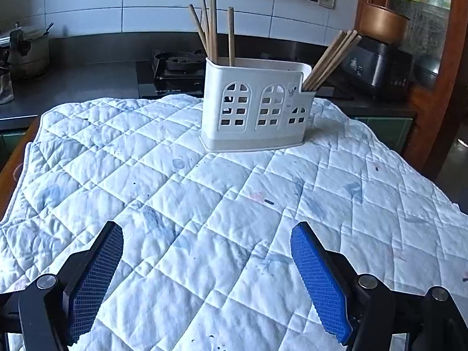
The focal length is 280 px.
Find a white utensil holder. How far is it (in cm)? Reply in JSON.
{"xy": [256, 107], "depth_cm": 42.7}
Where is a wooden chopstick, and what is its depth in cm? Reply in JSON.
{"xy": [202, 31], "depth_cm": 40.2}
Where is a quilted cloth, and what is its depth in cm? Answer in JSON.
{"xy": [207, 344], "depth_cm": 18.8}
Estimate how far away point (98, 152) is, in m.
0.42
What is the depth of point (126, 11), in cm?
98.0
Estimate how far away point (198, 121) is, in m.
0.55
